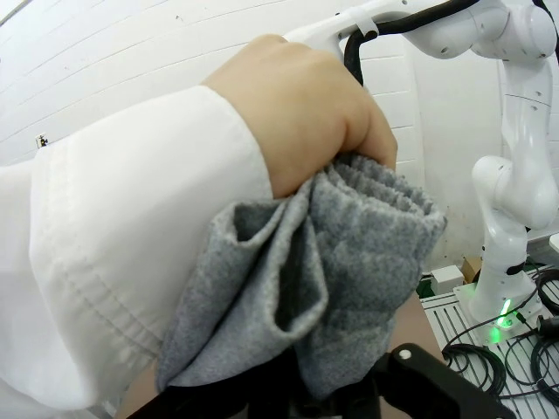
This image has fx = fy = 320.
1. Compute the depth of the spot at (453,340) in camera coordinates. Reply in plain English.
It's 0.60 m away.
2. Tell me the distance between the camera and the spot at (66,44). Reply in plain English.
It's roughly 1.45 m from the lens.
3. Tell me if the spot at (124,106) is nearer to the camera than 0.7 m.
no
4. Does the spot at (196,24) appear closer to the camera than the spot at (536,193) in this picture?
no
5. Estimate how far from the lens the spot at (529,182) is. Reply in plain English.
About 0.46 m.
6. In this image, is the spot at (445,92) over 0.83 m away from the camera?
yes
7. What is the direct line distance between the spot at (536,193) and the spot at (445,92)? Reply in plain English.
It comes to 1.21 m.
